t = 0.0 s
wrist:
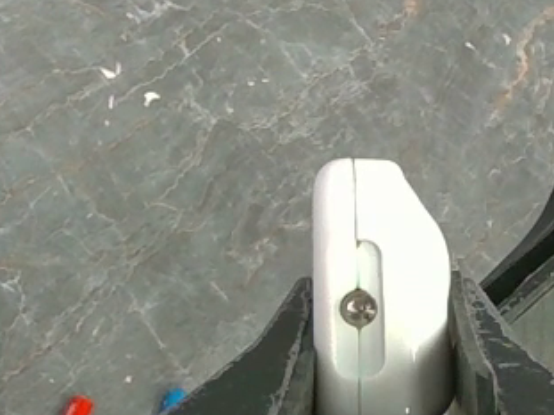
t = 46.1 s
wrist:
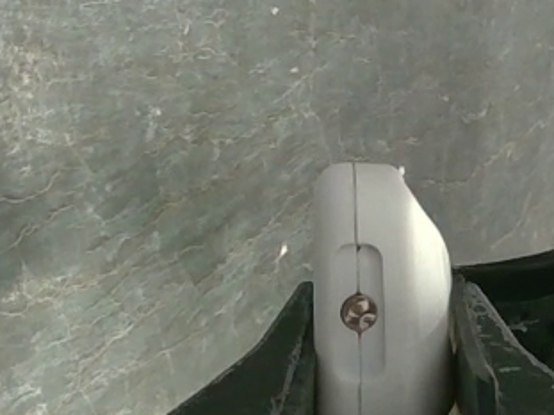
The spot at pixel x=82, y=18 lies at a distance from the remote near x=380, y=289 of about 13.8 cm.
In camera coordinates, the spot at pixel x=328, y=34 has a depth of 30.9 cm.
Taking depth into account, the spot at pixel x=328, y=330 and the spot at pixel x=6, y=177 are 12.5 cm apart.
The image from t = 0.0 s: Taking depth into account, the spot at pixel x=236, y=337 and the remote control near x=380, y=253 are 30.8 cm apart.
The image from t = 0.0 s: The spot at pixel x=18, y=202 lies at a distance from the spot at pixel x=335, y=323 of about 30.8 cm.
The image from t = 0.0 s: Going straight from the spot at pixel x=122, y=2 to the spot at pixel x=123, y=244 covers 14.6 cm.
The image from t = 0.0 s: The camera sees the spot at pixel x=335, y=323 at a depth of 10.9 cm.
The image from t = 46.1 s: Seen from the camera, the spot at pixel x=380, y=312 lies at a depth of 11.2 cm.
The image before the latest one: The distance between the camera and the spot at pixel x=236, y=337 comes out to 40.9 cm.
